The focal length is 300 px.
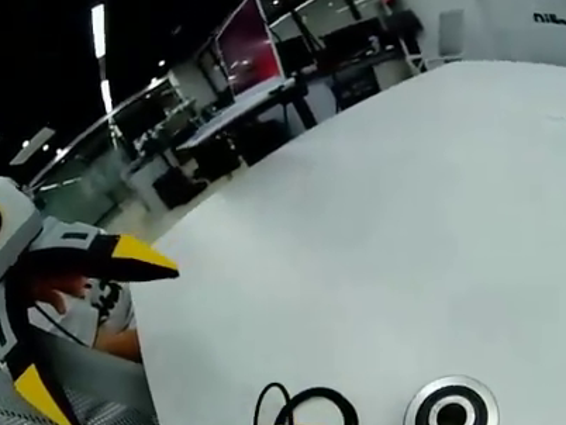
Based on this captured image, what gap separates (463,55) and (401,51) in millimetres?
565

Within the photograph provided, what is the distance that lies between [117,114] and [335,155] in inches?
197.91

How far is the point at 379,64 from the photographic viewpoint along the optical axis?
200.9 centimetres

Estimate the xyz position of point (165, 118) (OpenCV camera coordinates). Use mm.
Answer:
(-1391, -1191, 3305)

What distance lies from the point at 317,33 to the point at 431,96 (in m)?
3.43

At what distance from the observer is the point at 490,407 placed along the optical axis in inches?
3.07

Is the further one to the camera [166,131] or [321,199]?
[166,131]

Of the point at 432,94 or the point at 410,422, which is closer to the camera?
the point at 410,422

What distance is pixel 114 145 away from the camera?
4349 mm

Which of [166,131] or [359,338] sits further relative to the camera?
[166,131]

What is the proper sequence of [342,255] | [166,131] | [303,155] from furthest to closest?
[166,131], [303,155], [342,255]

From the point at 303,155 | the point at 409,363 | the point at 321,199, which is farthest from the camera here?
the point at 303,155

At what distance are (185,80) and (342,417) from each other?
17.440 feet

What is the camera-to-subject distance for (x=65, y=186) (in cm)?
409.0

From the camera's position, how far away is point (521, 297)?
12.6 centimetres

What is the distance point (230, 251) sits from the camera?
1.074 ft

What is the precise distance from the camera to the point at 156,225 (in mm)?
3213

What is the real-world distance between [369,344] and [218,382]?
10.6 centimetres

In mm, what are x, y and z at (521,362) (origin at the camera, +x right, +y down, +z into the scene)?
(119, 65, 97)

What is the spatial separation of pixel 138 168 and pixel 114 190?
155.0 centimetres

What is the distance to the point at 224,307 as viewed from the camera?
24.5 cm

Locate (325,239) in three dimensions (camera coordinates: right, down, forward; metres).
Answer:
(0.038, 0.024, 0.262)

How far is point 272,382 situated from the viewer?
159mm
